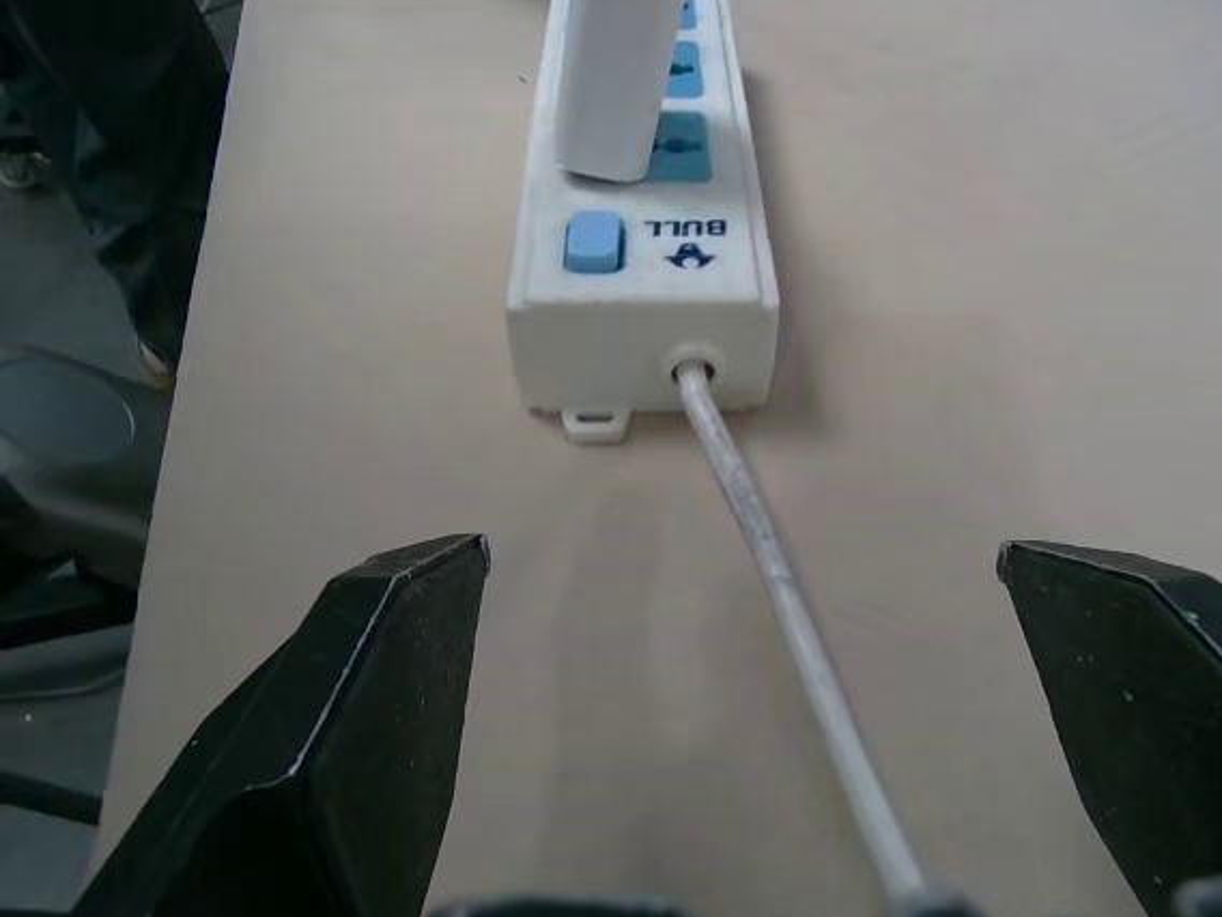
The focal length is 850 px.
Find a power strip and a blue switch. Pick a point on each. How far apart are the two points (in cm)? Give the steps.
Power strip: pixel (642, 276), depth ≈ 17.5 cm
Blue switch: pixel (594, 237), depth ≈ 17.7 cm
Difference in the image plane ≈ 1.3 cm
Depth difference = 17.7 - 17.5 = 0.2 cm
Straight-line distance = sqrt(difference in the image plane^2 + depth difference^2) = sqrt(1.3^2 + 0.2^2) = 1.3 cm
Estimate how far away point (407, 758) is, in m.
0.073
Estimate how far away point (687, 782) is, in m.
0.143
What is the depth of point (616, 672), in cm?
15.8
